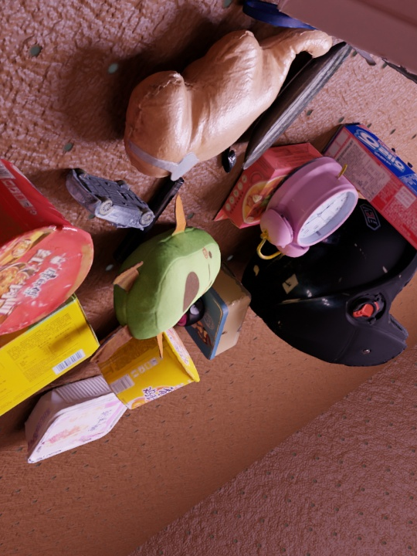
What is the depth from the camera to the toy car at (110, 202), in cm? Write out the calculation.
Opposite edges: (65, 180), (154, 219)
Real size across the line of sight ≈ 10.0 cm
Apparent size = sqrt((154 - 65)^2 + (219 - 180)^2) = 97 px
Focal length ≈ 710 px
Depth = focal length * real size / apparent size = 710 * 10.0 / 97 = 73.2 cm
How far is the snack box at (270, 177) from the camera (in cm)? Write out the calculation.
Opposite edges: (308, 142), (233, 224)
Real size across the line of sight ≈ 14.8 cm
Apparent size = sqrt((308 - 233)^2 + (224 - 142)^2) = 111 px
Depth = focal length * real size / apparent size = 710 * 14.8 / 111 = 94.7 cm
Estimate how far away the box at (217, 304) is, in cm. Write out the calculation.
Opposite edges: (240, 282), (202, 353)
Real size across the line of sight ≈ 12.5 cm
Apparent size = sqrt((240 - 202)^2 + (353 - 282)^2) = 81 px
Depth = focal length * real size / apparent size = 710 * 12.5 / 81 = 109.6 cm
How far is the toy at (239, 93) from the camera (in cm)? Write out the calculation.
Opposite edges: (126, 152), (330, 36)
Real size across the line of sight ≈ 22.7 cm
Apparent size = sqrt((330 - 126)^2 + (152 - 36)^2) = 235 px
Depth = focal length * real size / apparent size = 710 * 22.7 / 235 = 68.6 cm
